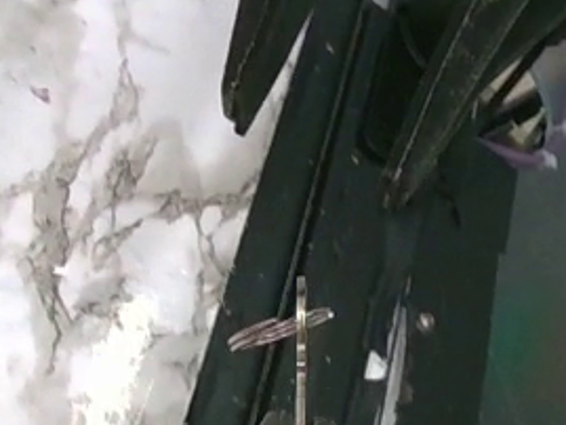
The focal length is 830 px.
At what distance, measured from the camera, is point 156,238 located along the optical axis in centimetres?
38.2

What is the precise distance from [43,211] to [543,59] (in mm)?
383

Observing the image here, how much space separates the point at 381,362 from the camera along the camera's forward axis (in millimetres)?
418

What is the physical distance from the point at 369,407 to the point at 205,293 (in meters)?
0.10

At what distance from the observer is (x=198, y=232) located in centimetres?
39.5

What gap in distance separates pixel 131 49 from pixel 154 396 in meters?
0.17

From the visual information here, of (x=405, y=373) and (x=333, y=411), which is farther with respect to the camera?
(x=405, y=373)

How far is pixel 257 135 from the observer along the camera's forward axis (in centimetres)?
43.6

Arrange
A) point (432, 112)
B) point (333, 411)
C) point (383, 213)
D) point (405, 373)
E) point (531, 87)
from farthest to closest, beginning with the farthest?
point (531, 87), point (383, 213), point (405, 373), point (333, 411), point (432, 112)

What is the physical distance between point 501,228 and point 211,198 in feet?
0.64

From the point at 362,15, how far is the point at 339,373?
22.6 centimetres

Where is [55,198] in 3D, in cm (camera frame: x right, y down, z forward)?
(-9.7, -0.5, 36.5)

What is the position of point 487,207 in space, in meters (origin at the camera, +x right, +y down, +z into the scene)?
(0.125, -0.003, 0.502)

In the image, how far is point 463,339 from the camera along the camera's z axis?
1.476 feet

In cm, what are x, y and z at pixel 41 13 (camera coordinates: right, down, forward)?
(-11.0, -8.9, 39.9)

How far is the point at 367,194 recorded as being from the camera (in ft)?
1.50

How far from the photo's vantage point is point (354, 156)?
46.5 cm

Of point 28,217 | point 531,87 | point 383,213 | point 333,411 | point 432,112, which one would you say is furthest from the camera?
point 531,87

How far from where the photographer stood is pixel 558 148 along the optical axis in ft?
1.84

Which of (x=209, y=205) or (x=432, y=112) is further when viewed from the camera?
(x=209, y=205)

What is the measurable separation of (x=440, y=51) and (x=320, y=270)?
29.9 cm

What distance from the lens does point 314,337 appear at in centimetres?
40.5

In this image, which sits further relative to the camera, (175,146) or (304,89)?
(304,89)
